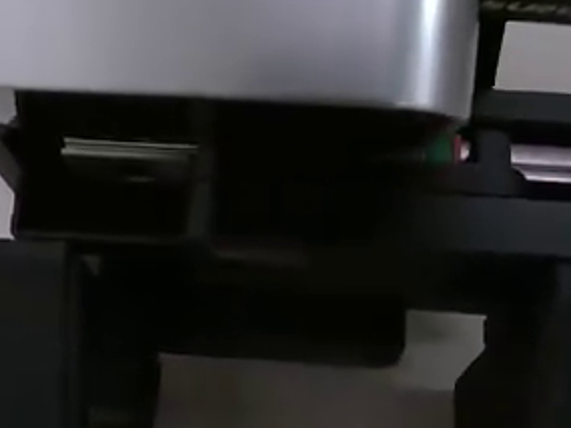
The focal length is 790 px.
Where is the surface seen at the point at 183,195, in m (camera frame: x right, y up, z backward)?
(-0.014, 0.002, -0.111)

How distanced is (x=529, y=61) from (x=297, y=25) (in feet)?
0.75

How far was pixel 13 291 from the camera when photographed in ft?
0.35

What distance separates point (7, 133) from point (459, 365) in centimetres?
11.0

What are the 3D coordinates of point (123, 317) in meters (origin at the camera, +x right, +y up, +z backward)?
(-0.026, -0.017, -0.127)

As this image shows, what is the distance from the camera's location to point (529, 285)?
110 millimetres

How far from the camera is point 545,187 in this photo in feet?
0.38

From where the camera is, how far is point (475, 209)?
0.349ft

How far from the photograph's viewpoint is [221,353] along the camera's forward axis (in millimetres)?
159

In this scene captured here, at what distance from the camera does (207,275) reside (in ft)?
0.41

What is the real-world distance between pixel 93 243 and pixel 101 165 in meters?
0.01

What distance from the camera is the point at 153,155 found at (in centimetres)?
11.1

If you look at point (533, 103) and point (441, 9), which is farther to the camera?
point (533, 103)

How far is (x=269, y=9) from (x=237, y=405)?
0.13 meters

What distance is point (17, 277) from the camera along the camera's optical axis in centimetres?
10.6

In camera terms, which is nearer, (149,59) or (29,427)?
(149,59)

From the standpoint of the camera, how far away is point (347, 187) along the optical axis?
10.9 cm

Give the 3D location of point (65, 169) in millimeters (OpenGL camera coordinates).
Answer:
(-32, 6, -114)

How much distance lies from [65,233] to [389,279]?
0.05m
